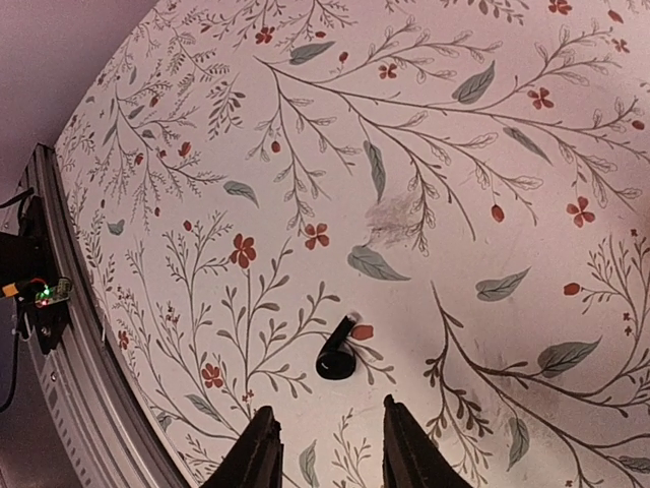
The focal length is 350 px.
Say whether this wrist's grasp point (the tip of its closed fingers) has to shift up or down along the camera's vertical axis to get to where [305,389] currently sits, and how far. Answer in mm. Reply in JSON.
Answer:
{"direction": "down", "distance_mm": 22}

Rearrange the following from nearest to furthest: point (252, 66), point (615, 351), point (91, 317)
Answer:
point (615, 351) → point (252, 66) → point (91, 317)

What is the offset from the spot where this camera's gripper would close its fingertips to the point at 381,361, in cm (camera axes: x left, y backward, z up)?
(-2.4, -6.1, -0.3)

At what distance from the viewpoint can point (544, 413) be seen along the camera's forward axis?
0.395 feet

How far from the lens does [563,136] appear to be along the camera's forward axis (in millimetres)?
138

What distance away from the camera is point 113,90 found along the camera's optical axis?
30.4 centimetres

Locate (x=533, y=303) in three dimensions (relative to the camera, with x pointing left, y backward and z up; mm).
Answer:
(-91, -133, -27)

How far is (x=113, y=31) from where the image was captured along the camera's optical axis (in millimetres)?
353

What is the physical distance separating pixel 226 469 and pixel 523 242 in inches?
5.65

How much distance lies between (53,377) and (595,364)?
16.95 inches

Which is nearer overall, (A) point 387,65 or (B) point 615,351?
(B) point 615,351

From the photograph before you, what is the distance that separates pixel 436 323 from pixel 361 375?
1.70 inches

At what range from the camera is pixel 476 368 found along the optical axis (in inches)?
5.39

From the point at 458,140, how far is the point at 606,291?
0.102m

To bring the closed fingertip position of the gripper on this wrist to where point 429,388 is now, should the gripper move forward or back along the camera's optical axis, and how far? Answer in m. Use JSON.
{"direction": "forward", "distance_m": 0.050}

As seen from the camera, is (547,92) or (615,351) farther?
(547,92)

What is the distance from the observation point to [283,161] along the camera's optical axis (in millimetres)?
195

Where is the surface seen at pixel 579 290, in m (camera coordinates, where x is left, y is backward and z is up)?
(-0.113, -0.125, -0.021)

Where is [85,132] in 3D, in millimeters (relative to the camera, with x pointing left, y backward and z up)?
(270, -311, 123)

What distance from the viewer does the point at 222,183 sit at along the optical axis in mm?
210

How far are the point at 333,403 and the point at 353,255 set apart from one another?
0.242 ft

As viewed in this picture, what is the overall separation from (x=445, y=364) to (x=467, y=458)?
48 millimetres

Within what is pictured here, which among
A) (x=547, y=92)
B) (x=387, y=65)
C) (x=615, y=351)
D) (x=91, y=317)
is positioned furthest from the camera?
(x=91, y=317)

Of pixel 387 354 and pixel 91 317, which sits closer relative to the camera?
pixel 387 354

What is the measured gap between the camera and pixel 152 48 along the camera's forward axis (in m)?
0.292

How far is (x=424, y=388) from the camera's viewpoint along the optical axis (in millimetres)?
144

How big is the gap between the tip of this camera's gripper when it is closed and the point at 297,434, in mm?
85
